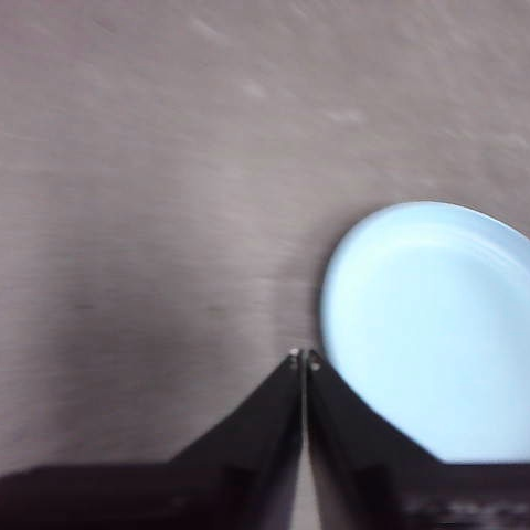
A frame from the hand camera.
- the plate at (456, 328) sideways distance from gripper: 106 mm right
- fingers to the plate forward along the tool axis: 196 mm
